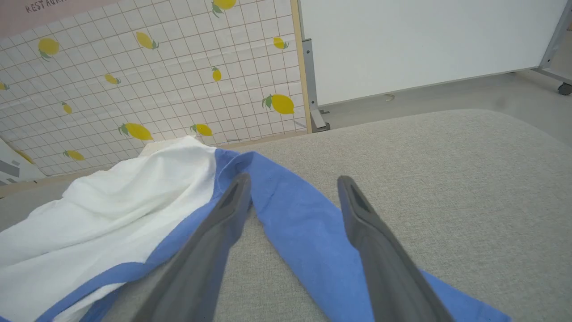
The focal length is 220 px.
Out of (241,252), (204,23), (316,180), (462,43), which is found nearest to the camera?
(241,252)

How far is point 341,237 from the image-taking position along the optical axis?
0.21 m

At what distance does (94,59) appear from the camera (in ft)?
2.29

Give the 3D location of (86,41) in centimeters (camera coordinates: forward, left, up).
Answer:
(66.4, 63.4, 37.7)

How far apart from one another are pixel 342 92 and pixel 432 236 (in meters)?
0.92

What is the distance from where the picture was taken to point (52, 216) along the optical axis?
23.5 cm

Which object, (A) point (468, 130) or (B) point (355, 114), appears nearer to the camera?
(A) point (468, 130)

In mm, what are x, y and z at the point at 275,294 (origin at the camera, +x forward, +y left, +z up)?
(188, 9, -115)

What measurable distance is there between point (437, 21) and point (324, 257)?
3.583 feet

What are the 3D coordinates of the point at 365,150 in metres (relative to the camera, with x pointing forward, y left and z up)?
(0.327, -0.118, 0.015)

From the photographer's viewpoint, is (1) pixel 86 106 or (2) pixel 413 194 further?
(1) pixel 86 106

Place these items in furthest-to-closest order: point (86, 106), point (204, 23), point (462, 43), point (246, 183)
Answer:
point (462, 43), point (86, 106), point (204, 23), point (246, 183)

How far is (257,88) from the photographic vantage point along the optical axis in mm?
801

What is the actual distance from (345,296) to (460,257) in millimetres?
113

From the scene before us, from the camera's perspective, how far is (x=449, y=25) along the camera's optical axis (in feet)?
2.85

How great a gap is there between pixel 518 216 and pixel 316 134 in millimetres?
276

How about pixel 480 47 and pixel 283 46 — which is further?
pixel 480 47

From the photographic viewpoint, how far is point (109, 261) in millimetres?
209

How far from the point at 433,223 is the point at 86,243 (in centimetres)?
36.6

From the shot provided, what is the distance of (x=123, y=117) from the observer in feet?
2.75

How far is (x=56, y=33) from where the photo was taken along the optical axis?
0.64 meters

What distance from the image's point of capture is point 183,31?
0.67 m

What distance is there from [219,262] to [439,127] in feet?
1.30
